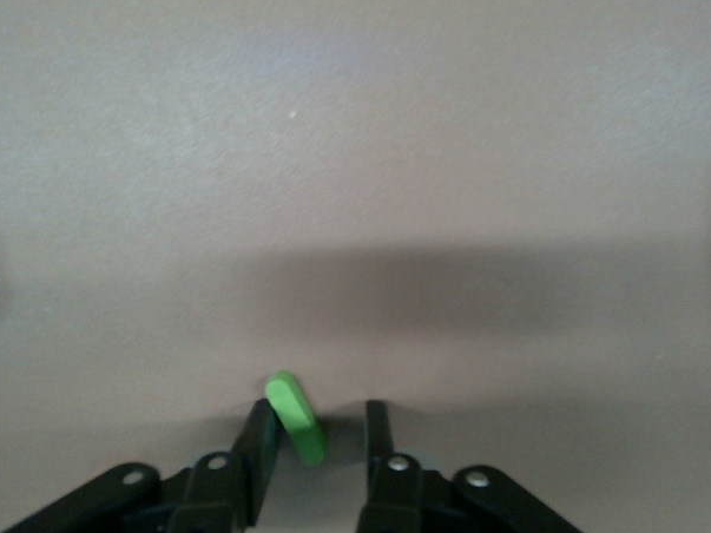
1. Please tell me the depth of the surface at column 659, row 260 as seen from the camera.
153 millimeters.
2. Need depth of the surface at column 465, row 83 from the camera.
145 millimeters.
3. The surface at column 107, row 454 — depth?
159 millimeters.
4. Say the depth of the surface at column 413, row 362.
156 millimeters.
